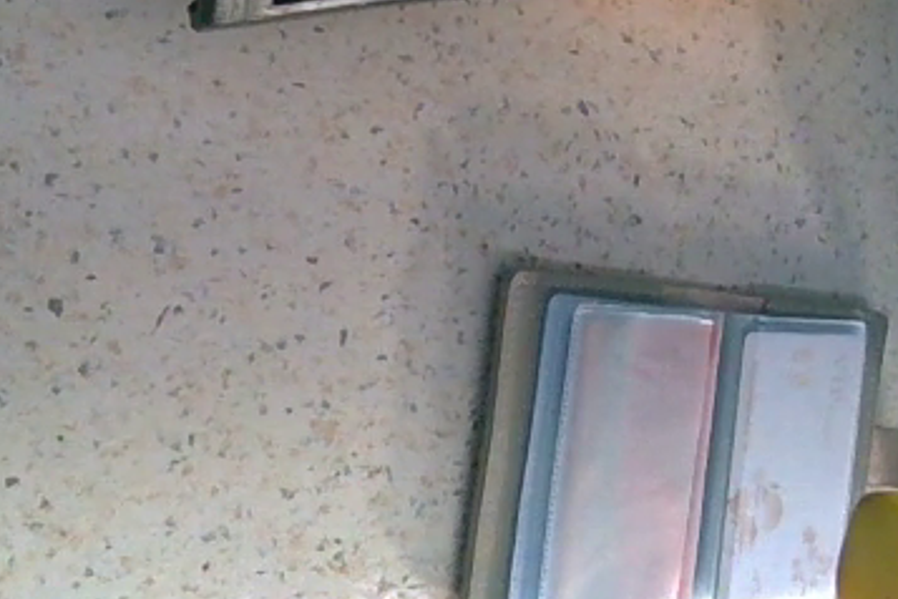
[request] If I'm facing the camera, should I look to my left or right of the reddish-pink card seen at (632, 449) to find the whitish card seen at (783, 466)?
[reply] left
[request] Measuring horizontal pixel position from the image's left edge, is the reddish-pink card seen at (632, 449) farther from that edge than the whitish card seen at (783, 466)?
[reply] no
